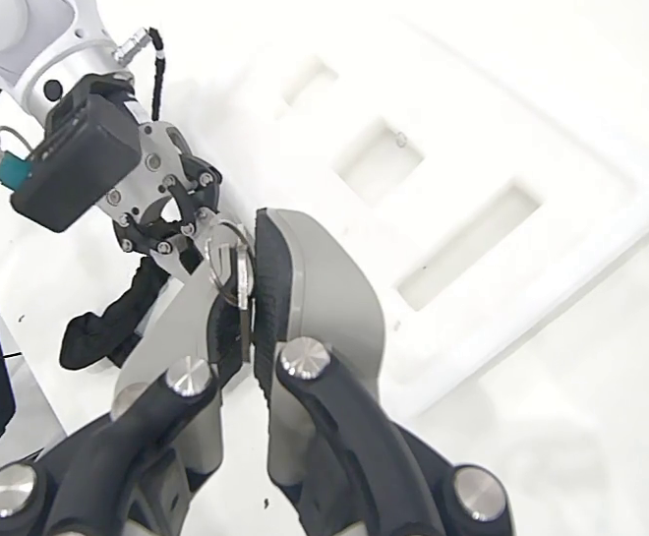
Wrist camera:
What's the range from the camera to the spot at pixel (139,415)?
77 millimetres.

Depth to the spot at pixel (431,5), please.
379 millimetres.

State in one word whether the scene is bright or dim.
Bright

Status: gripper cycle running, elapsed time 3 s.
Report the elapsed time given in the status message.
3 s

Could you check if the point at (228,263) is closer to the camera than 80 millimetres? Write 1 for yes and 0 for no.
0

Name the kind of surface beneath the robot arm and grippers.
A plain white surface

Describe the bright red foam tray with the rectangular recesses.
The tray with the rectangular recesses is white, not red.

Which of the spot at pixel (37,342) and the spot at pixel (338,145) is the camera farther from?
The spot at pixel (37,342).

